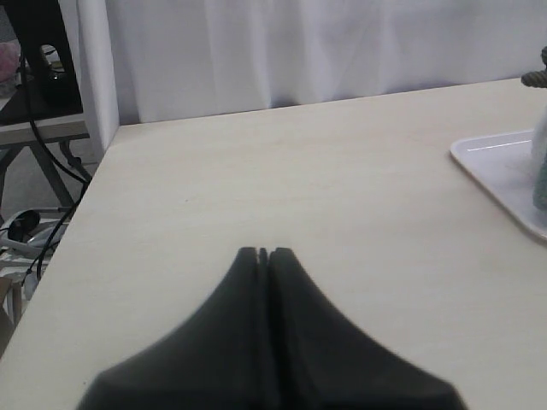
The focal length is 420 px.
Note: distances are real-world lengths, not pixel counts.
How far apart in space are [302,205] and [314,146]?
135mm

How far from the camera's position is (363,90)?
682mm

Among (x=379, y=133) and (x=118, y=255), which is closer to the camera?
(x=118, y=255)

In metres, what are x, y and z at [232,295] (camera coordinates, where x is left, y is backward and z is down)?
(0.008, -0.088, 0.023)

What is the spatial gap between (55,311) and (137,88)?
0.394 meters

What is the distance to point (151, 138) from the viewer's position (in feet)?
2.105

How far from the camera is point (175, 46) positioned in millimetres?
630

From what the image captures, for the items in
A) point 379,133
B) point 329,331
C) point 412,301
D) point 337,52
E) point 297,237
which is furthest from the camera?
point 337,52

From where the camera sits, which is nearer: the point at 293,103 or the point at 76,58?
the point at 76,58

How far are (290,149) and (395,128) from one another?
149 mm

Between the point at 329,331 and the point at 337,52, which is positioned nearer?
the point at 329,331

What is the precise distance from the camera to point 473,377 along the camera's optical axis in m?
0.273

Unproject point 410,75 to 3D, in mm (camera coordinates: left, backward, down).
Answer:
(-220, -672, -176)

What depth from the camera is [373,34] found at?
63.4 centimetres

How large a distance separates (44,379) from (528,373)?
33.7 centimetres

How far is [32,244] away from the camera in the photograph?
108.3cm

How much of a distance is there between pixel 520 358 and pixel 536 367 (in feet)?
0.034

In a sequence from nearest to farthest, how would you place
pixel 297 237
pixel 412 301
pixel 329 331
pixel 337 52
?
pixel 329 331, pixel 412 301, pixel 297 237, pixel 337 52

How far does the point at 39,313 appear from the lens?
375 millimetres

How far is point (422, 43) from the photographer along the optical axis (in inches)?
25.36

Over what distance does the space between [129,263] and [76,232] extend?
96mm

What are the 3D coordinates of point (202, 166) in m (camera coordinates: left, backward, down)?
(0.091, -0.554, -0.025)

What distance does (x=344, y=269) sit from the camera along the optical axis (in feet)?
1.208
